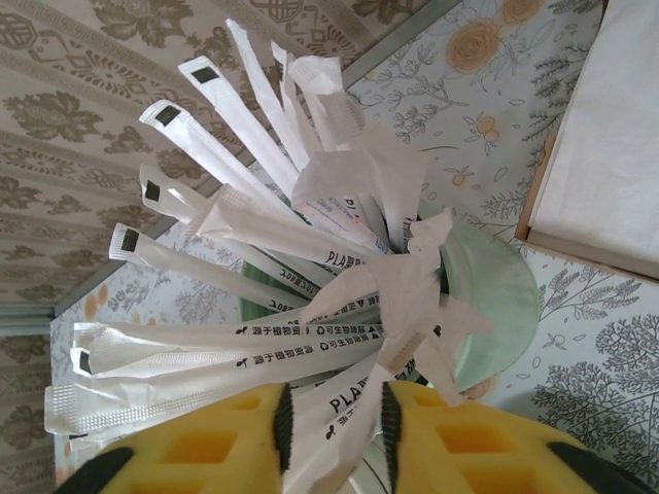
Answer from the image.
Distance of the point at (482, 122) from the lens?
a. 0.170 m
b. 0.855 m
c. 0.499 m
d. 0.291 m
d
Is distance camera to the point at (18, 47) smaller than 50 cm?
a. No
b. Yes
b
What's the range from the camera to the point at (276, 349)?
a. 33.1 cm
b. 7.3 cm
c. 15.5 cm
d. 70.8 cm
c
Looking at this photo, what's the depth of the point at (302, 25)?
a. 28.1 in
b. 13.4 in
b
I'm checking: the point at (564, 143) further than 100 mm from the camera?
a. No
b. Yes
b
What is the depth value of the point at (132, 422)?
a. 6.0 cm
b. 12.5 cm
b
